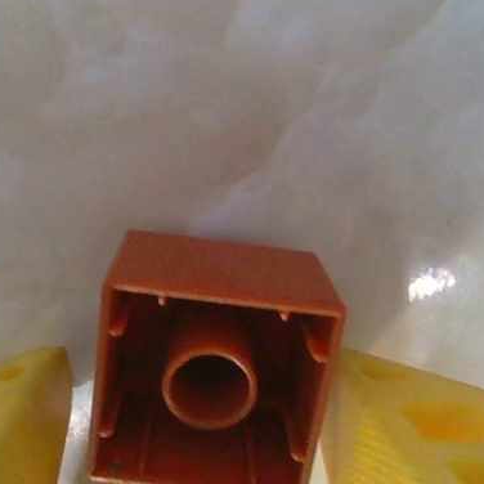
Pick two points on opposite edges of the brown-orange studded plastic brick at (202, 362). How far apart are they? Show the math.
True size ≈ 3.1 cm
Edge pixels: (98, 354), (329, 373)
Size in the image = √((329 - 98)² + (373 - 354)²) = 232 px
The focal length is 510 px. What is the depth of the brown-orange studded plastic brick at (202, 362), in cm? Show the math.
Depth = focal length · true size / size in the image = 510 · 3.1 / 232 = 6.8 cm
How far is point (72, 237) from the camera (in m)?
0.088
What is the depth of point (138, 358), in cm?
8.1
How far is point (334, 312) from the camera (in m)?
0.064
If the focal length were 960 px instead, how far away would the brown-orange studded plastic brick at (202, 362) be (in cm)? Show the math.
Depth = focal length · true size / size in the image = 960 · 3.1 / 232 = 12.8 cm
